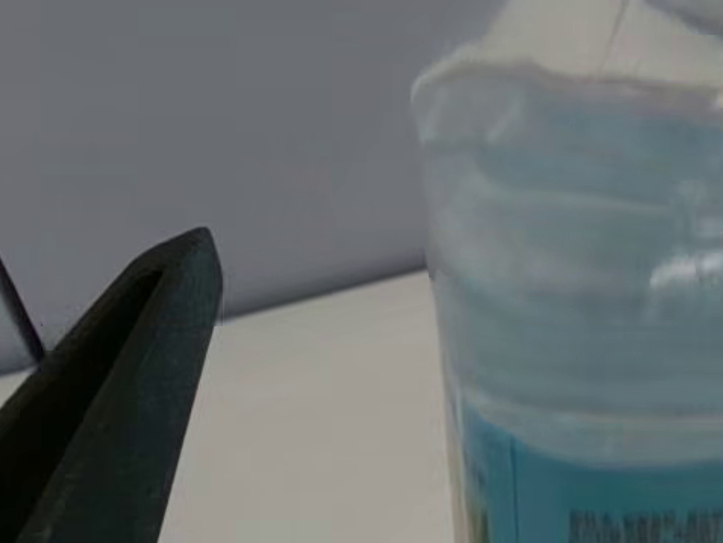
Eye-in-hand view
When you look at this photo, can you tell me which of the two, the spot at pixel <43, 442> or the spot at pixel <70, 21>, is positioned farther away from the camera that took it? I think the spot at pixel <70, 21>.
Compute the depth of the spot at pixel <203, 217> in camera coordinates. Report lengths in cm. That's 26.0 centimeters.
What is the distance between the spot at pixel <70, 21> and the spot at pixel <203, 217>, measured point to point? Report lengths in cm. Around 5.8 centimeters.
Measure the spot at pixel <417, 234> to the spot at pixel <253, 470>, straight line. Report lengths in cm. About 8.1 centimeters apart.
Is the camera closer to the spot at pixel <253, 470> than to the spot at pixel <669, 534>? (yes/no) No.
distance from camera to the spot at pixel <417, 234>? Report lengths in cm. Roughly 27.9 centimeters from the viewpoint.
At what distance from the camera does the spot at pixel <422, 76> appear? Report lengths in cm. Somewhere near 24.7 centimeters.
